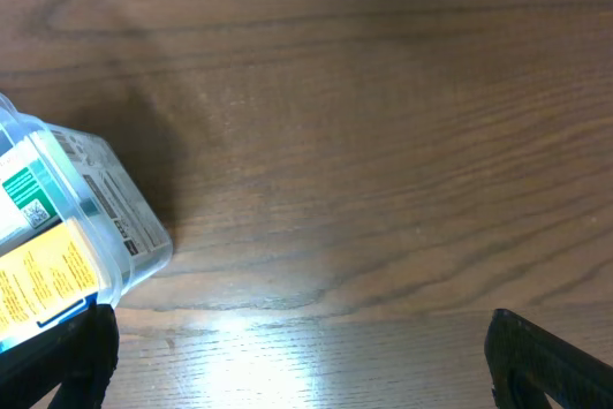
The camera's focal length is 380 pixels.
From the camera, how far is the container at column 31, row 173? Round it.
roughly 19 cm

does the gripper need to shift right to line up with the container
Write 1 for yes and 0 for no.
0

